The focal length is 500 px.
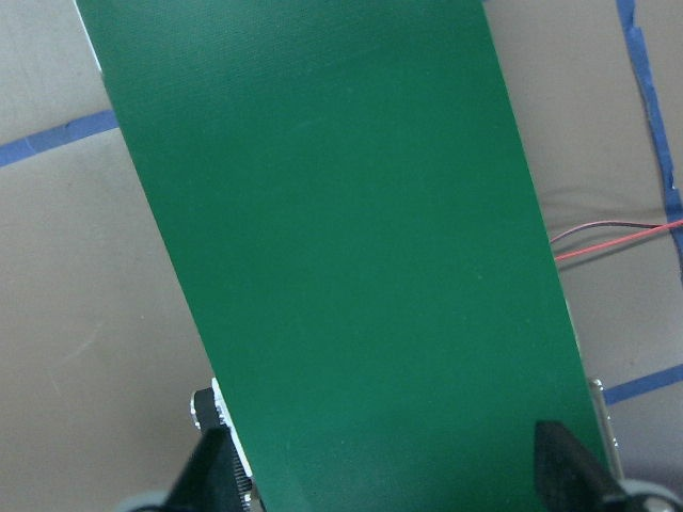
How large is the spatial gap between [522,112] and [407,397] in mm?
164

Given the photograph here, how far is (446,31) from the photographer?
19.2 cm

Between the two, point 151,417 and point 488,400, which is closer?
point 488,400

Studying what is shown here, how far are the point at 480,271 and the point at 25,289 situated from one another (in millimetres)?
244

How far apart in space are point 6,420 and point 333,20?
0.28m

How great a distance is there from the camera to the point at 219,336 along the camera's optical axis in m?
0.21

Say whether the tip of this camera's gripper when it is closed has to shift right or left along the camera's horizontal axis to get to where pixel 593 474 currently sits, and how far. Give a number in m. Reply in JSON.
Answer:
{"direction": "right", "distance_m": 0.046}

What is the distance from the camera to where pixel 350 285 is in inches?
8.08

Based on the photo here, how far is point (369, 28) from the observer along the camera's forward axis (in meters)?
0.19

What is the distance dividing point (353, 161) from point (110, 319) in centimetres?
17.3

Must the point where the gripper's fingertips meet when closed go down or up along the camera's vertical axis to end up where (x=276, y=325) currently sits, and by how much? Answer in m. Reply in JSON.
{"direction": "up", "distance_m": 0.029}

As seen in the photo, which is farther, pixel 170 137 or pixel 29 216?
pixel 29 216

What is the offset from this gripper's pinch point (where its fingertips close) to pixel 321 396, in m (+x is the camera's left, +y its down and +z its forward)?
(0.021, 0.002, 0.051)

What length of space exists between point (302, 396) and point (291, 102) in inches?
4.76

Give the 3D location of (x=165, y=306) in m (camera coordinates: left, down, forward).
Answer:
(0.100, 0.028, 0.278)

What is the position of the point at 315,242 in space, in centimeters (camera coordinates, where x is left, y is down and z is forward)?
(1.2, -0.5, 20.2)

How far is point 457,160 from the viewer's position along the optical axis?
7.82 inches

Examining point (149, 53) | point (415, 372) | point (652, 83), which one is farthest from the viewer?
point (652, 83)

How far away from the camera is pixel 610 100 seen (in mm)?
267

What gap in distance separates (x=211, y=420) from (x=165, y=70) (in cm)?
15.9

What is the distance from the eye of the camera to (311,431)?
8.40 inches

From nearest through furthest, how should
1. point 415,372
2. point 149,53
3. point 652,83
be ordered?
point 149,53
point 415,372
point 652,83

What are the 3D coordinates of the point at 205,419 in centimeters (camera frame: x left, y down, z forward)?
(6.7, 7.9, 24.1)

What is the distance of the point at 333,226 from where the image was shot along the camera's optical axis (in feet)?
0.66

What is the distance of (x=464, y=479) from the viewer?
8.63 inches

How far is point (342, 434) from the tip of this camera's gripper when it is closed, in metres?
0.06
